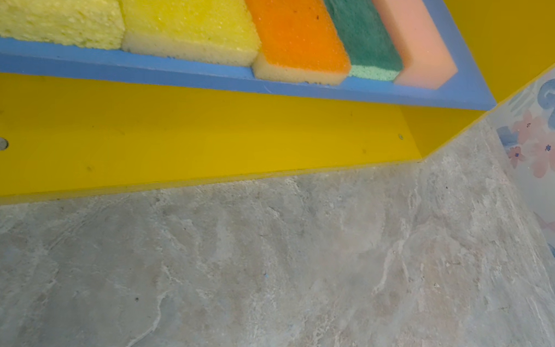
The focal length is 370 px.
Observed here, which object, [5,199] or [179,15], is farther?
[5,199]

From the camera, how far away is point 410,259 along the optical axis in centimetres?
43.3

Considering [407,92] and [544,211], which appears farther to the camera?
[544,211]

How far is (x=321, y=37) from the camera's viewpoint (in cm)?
26.0

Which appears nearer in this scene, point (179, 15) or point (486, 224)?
point (179, 15)

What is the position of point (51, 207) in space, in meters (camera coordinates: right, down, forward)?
(-0.153, 0.023, 0.301)

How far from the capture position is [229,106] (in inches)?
15.52

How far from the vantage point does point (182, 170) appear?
343mm

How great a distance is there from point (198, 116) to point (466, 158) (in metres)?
0.469

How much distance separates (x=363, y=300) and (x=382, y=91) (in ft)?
0.673

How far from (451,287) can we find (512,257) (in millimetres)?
187

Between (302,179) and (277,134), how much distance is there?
0.175 feet

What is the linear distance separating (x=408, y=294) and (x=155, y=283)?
0.267 meters

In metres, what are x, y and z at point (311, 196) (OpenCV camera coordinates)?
(0.041, 0.025, 0.408)

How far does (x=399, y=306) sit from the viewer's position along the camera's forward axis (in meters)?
0.393

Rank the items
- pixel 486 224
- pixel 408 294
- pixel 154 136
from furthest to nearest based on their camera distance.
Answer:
pixel 486 224
pixel 408 294
pixel 154 136

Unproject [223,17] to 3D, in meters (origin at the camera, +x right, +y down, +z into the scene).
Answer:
(-0.027, -0.083, 0.222)

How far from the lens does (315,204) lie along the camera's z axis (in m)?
0.405

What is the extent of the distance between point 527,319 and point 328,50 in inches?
19.99

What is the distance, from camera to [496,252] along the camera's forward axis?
0.524 m

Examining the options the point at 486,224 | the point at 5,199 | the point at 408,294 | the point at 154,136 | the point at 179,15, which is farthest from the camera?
the point at 486,224

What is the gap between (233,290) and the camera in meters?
0.326

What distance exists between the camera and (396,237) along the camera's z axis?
43.8 cm
